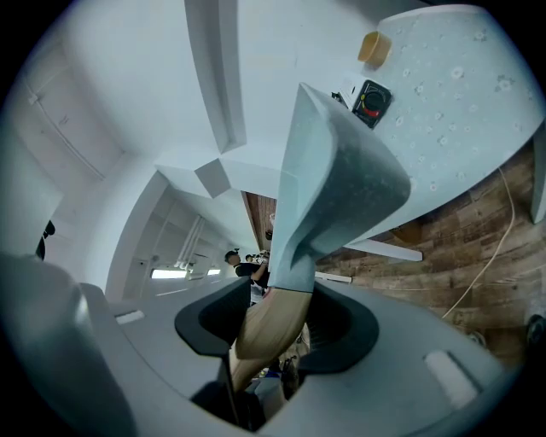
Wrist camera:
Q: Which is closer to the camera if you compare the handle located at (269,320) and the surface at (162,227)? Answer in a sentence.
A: The closer one is the handle located at (269,320).
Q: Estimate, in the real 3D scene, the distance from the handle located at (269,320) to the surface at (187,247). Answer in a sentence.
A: My estimate is 343.6 centimetres.
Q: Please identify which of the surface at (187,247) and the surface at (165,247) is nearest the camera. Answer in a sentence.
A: The surface at (165,247) is closer to the camera.
